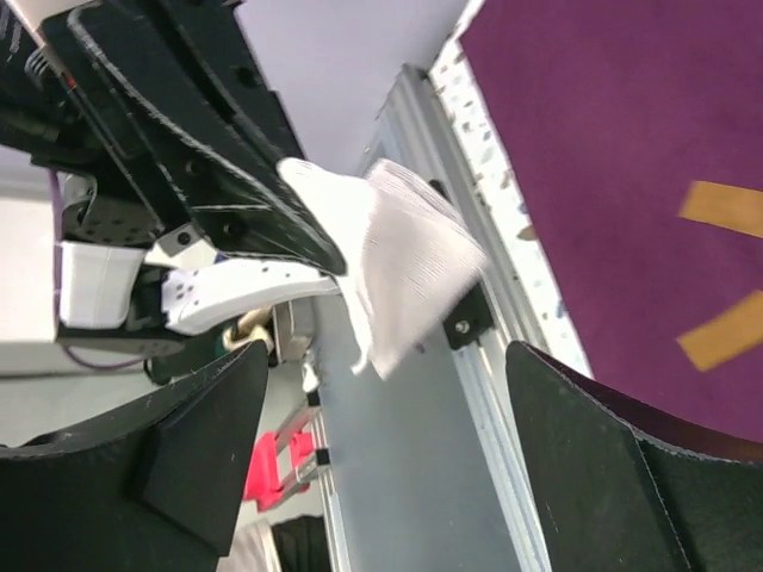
> Is the small orange-brown strip at (727, 336) on the left or right of the gripper as seen in the photo?
right
> What distance along the pointing axis separates the jaws from the small orange-brown strip at (727, 336)?
8 cm
